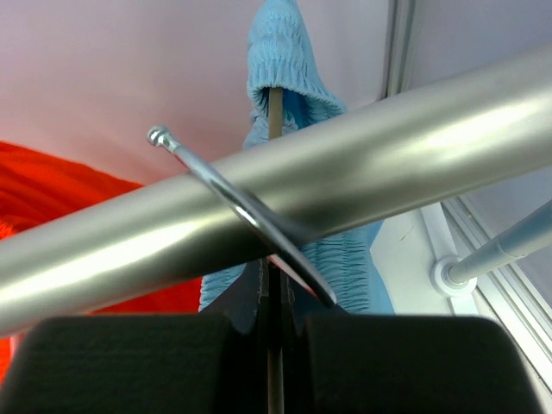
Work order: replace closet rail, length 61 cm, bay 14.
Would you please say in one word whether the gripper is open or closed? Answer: Closed
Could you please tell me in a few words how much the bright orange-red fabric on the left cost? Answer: Can't tell from the photo.
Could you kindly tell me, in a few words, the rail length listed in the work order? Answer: 61 cm
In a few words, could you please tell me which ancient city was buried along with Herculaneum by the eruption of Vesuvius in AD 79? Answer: Pompeii
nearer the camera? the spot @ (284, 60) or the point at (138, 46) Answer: spot @ (284, 60)
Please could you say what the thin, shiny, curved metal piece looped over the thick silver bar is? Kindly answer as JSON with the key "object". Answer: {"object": "hanger hook"}
